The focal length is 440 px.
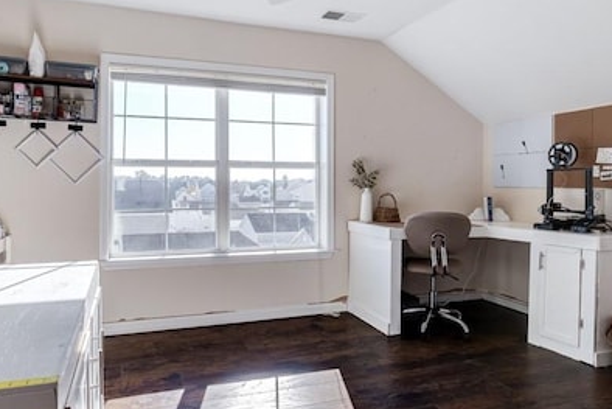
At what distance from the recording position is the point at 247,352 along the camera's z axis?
9.87ft

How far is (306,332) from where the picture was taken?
3.46m

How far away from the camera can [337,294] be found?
3.99 m

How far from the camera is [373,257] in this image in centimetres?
367

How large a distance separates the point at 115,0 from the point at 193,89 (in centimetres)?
85

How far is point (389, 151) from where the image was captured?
418cm

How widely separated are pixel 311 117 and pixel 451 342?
2158mm

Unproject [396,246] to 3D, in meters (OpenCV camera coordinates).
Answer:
(0.68, 0.32, 3.45)

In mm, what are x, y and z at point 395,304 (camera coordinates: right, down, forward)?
(665, 759, 3461)

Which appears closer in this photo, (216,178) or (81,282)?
(81,282)

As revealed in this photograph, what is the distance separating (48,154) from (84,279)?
205 centimetres

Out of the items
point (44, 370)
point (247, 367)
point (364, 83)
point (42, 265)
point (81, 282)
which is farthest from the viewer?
point (364, 83)

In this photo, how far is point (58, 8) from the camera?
3001 mm

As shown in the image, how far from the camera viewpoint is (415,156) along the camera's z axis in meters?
4.31

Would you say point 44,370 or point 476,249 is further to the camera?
point 476,249

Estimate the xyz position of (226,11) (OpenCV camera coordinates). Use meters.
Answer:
(-0.64, -1.50, 3.32)

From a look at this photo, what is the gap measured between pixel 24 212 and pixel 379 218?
112 inches

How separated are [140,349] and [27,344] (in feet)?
7.66

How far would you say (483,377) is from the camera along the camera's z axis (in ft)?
9.12

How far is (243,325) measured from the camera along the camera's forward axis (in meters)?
3.55

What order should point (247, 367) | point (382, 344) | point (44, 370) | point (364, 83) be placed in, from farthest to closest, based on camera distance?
point (364, 83) > point (382, 344) > point (247, 367) > point (44, 370)

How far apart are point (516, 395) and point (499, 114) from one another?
270cm

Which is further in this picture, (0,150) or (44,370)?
(0,150)
